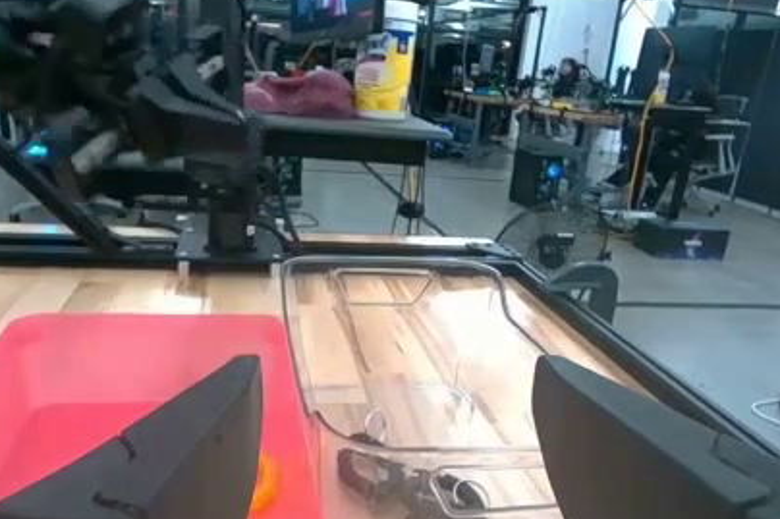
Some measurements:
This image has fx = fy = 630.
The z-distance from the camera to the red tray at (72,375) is 44 centimetres.
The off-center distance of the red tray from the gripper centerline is 20 centimetres left.
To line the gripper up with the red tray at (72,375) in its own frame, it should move 20 centimetres left and 17 centimetres down.
